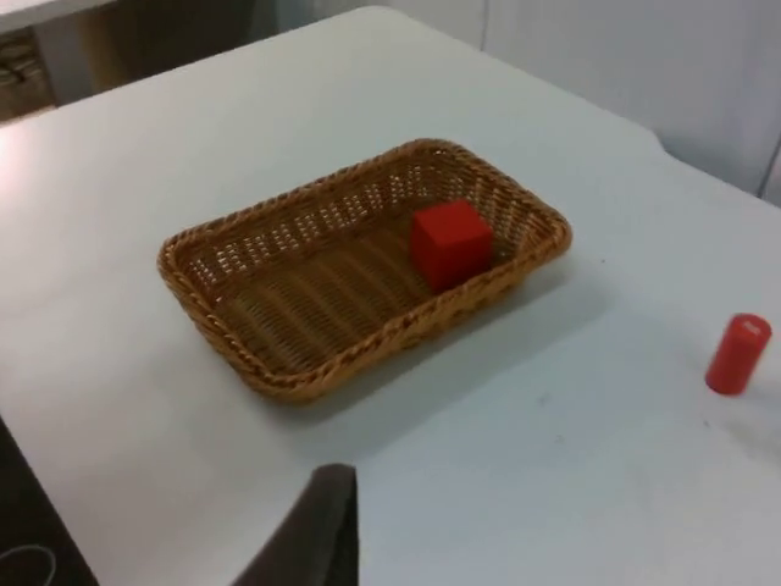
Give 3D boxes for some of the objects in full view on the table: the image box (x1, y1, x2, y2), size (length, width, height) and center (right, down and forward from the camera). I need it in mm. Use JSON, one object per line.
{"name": "red cylinder", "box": [705, 314, 771, 396], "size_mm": [27, 23, 61], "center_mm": [247, 48, 536]}

